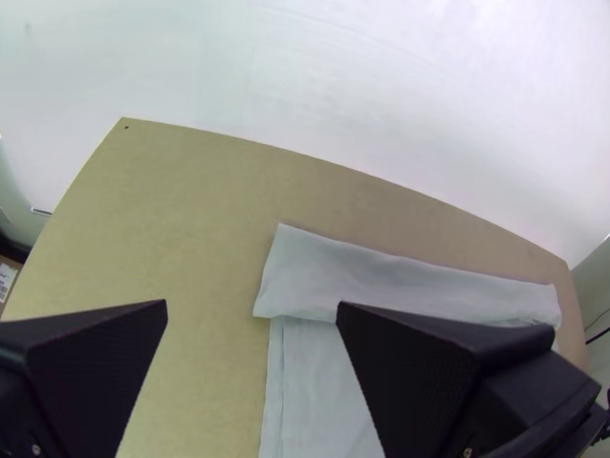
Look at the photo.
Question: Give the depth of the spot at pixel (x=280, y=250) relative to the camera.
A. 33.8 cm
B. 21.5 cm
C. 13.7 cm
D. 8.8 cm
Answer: A

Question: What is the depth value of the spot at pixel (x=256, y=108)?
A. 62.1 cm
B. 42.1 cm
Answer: B

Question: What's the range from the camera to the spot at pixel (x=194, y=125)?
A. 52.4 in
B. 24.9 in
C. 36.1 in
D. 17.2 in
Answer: D

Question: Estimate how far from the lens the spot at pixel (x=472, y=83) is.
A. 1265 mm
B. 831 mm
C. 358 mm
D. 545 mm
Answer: C

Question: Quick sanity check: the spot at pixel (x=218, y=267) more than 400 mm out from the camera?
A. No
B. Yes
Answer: A

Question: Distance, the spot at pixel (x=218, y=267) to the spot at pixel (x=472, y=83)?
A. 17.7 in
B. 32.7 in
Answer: A

